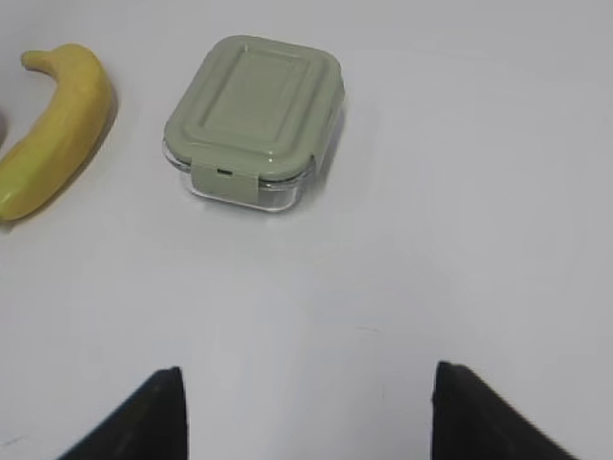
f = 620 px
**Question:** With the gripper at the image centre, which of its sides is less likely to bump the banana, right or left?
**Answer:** Right

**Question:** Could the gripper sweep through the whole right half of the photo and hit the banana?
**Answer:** No

